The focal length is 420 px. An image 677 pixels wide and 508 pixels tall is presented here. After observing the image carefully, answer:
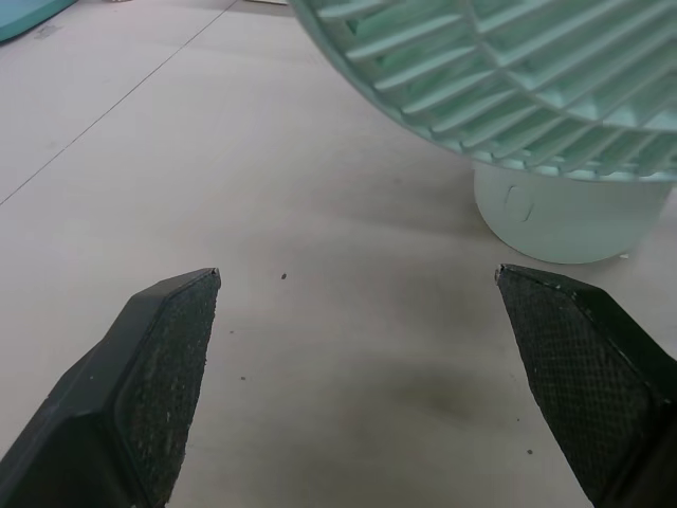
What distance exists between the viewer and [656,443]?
0.186ft

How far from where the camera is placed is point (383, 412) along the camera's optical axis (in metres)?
0.134

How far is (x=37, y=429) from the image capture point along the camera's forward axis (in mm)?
53

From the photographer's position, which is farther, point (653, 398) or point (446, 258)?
point (446, 258)

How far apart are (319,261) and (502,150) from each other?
104 mm

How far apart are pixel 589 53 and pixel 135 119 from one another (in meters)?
0.271

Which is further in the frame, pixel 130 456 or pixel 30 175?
pixel 30 175

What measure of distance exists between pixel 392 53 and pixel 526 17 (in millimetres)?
23

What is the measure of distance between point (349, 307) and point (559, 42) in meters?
0.116

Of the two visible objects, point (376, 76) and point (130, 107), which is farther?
point (130, 107)

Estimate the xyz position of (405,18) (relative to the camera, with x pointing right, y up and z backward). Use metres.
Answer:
(0.012, 0.042, -0.073)

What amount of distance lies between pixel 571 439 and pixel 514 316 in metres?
0.028

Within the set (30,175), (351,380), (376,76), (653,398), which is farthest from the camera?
(30,175)

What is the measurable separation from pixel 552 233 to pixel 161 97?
26.0cm

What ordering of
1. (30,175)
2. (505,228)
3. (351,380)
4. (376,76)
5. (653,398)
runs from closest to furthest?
1. (653,398)
2. (376,76)
3. (351,380)
4. (505,228)
5. (30,175)

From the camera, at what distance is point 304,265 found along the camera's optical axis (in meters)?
0.181

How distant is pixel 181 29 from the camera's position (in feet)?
1.171

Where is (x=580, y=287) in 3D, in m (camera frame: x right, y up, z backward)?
(0.044, -0.006, -0.075)

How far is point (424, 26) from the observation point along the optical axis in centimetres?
7.2

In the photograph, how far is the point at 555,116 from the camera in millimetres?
83

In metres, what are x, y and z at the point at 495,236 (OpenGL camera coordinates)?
(0.071, 0.008, -0.188)

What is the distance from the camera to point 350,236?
0.627ft

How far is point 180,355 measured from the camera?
74 mm
